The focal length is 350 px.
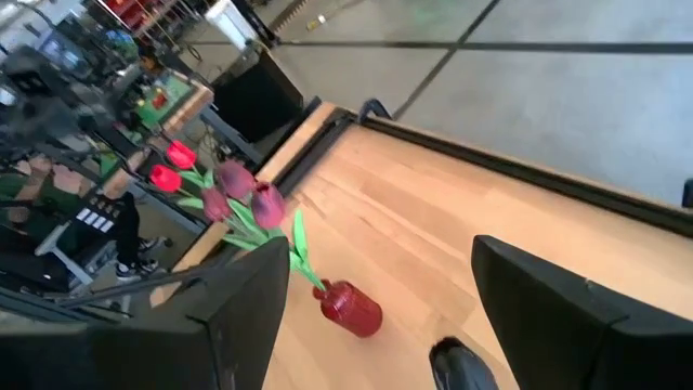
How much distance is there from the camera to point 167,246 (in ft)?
8.919

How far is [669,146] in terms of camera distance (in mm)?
1209

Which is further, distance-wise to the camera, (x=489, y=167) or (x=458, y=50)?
(x=458, y=50)

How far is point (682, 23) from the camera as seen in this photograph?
1459 mm

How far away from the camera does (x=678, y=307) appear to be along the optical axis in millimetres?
361

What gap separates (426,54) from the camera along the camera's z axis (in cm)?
241.4

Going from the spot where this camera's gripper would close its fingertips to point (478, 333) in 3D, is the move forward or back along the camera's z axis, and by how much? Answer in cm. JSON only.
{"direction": "forward", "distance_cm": 34.5}

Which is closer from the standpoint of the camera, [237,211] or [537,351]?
[537,351]

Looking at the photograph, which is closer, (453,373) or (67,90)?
(453,373)

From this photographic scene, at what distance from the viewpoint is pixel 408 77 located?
2.376 metres

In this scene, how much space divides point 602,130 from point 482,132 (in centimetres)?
49.4

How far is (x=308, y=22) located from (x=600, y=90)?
351.6cm

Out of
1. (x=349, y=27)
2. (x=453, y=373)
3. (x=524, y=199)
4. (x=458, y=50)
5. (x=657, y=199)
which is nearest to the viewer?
(x=453, y=373)

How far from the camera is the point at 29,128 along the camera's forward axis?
20.43 inches

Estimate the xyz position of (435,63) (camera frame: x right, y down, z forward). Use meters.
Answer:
(0.596, -0.845, 2.289)

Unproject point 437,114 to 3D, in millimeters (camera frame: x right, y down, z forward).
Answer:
(530, -444, 1995)

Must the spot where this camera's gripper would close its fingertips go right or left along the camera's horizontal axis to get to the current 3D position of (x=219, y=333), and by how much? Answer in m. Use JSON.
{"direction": "left", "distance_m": 0.032}

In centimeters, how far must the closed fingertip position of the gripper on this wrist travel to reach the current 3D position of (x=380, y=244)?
52.9

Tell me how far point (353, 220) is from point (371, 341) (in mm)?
244

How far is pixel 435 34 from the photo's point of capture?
249.8cm

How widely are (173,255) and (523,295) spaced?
2.863 m

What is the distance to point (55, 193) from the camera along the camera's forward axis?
187.1 cm

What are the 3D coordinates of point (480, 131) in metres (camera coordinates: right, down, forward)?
(0.675, -0.302, 1.742)

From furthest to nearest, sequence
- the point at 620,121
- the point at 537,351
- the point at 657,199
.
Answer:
the point at 620,121 → the point at 657,199 → the point at 537,351

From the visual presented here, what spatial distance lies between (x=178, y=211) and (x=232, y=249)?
141.3 cm

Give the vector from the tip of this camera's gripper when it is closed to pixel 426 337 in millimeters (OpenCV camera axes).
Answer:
(103, 186, 380)

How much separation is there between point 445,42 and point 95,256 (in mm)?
2678
